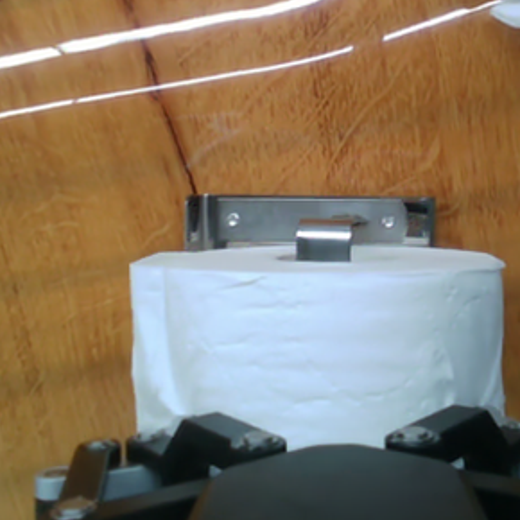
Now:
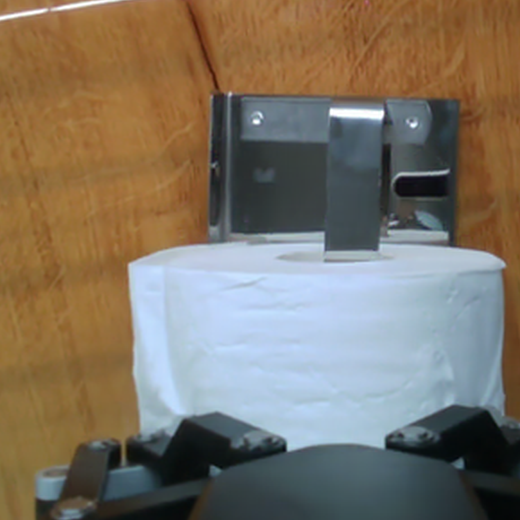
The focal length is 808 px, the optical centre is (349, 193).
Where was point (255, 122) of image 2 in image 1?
[231, 224]
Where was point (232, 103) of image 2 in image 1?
[208, 203]
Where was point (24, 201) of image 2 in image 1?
[3, 306]
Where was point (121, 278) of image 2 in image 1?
[100, 381]
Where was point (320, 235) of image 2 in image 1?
hidden
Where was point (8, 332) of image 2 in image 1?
out of view
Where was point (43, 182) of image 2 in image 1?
[22, 286]
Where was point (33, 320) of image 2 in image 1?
[13, 424]
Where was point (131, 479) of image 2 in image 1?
on the gripper
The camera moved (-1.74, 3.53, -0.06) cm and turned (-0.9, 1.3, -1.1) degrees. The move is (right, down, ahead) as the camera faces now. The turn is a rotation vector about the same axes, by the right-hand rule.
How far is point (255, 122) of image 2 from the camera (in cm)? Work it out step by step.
Same point in image 1: (231, 224)
Lens distortion: small
With the camera's turn undone = (231, 224) rotated by (0.9, -1.3, 1.1) degrees = (212, 209)
Shift in y = 209 - 122 = 87 px
Pixels from centre = 209 - 193 = 16 px
Depth = (focal length * move down - pixels from centre * move ahead) / shift = (808 * 3.53 - 16 * (-0.06)) / 87 = (2852.24 - (-0.96)) / 87 = 2853.2 / 87 = 32.8 cm
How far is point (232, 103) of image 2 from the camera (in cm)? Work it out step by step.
Same point in image 1: (208, 203)
Lens distortion: small
With the camera's turn undone = (208, 203) rotated by (0.9, -1.3, 1.1) degrees = (189, 187)
Shift in y = 187 - 103 = 84 px
Pixels from centre = 187 - 193 = -6 px
Depth = (focal length * move down - pixels from centre * move ahead) / shift = (808 * 3.53 - (-6) * (-0.06)) / 84 = (2852.24 - 0.36) / 84 = 2851.88 / 84 = 34.0 cm
